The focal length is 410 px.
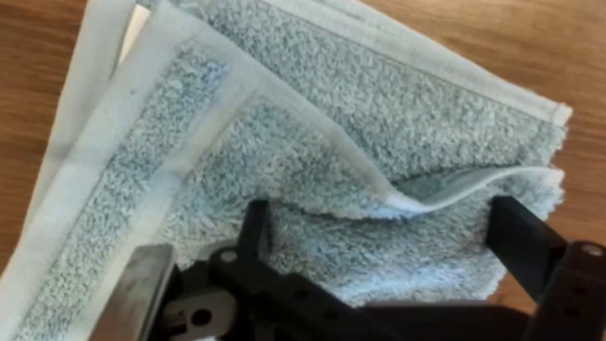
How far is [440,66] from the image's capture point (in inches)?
5.73

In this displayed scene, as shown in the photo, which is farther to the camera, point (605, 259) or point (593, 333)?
point (605, 259)

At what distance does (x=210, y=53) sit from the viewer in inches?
5.39

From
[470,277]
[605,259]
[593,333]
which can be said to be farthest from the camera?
[470,277]

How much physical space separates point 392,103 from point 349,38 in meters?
0.028

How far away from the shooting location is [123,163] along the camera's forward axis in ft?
0.478

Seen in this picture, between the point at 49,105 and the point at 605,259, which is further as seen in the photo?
the point at 49,105

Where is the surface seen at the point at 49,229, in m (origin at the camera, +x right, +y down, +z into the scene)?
(-0.092, 0.021, 0.151)

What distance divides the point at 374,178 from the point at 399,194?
0.011m

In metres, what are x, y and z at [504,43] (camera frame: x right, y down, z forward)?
(0.076, -0.048, 0.150)

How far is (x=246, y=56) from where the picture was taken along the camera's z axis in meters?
0.138

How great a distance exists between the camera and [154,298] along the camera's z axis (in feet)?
0.314

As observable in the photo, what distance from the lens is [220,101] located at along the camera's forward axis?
0.141 m

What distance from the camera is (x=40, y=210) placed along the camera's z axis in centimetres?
15.0

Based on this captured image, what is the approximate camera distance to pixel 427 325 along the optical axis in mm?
88

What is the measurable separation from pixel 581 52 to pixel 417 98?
69 millimetres

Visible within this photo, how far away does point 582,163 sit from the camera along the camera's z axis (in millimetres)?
168

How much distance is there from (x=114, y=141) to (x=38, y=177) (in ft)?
0.118

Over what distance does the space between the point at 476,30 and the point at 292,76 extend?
0.231 feet

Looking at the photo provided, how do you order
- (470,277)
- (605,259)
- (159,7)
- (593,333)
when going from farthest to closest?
1. (470,277)
2. (159,7)
3. (605,259)
4. (593,333)

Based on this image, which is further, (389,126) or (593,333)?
(389,126)

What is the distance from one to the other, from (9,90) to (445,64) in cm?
15.4

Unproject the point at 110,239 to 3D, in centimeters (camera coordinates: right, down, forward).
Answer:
(-7.1, 2.5, 15.3)
